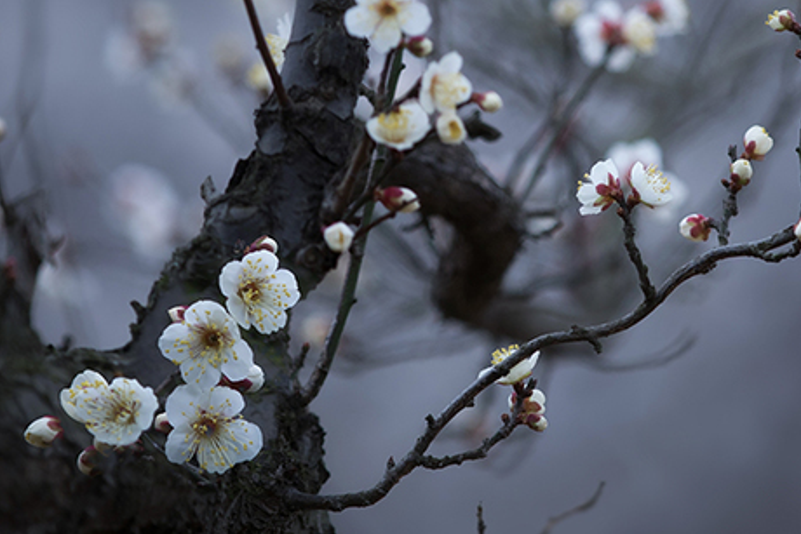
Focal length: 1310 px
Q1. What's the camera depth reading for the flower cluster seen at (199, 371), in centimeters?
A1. About 33.2 centimetres

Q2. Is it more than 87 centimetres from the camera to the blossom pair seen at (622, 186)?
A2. No

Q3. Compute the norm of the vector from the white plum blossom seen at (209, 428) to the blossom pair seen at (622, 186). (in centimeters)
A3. About 12.5 centimetres

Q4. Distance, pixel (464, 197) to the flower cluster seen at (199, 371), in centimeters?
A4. About 16.8 centimetres

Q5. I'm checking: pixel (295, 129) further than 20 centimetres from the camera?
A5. Yes

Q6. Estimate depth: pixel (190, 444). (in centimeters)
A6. About 33.1 centimetres

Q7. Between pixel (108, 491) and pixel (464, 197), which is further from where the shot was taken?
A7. Pixel (464, 197)

